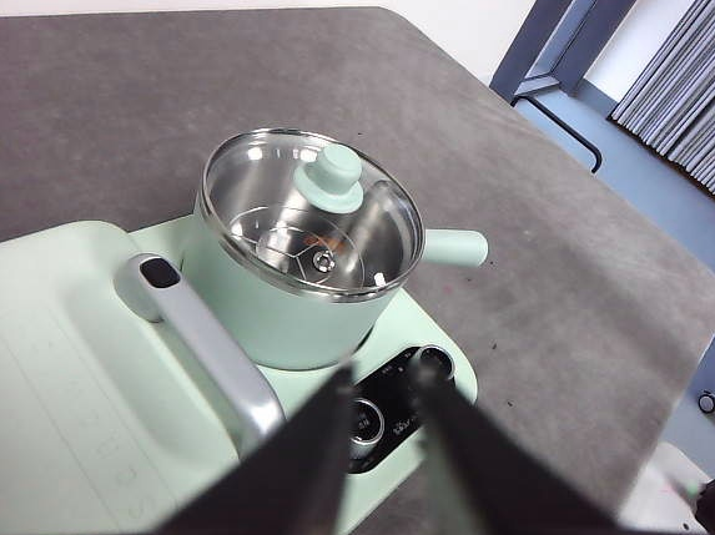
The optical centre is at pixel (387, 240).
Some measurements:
Query: In centimeters, what is the displacement from the camera's optical center to the lid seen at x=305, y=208? Use the axes x right, y up, z backward.
Result: (-5.4, 2.1, -37.3)
Query: how far away is the knob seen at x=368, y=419 from the gripper's fingertips in x, y and z? use centimeters and camera axes x right, y up, z backward, measuring from the fingertips.
Result: (-1.3, -8.7, -24.5)
